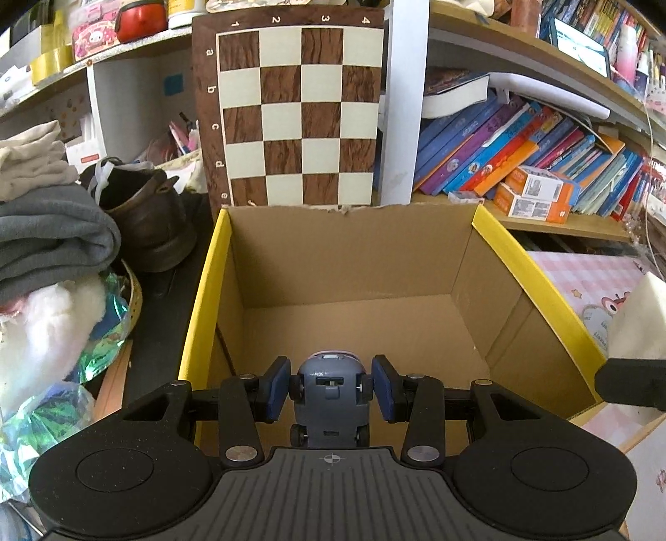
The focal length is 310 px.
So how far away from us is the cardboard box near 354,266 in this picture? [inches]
11.7
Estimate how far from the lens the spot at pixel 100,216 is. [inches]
7.6
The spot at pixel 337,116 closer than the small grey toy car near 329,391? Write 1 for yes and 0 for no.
0
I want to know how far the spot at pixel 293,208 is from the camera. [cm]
24.8
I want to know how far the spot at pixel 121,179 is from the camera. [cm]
24.9
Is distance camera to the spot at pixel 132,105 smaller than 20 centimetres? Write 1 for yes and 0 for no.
0
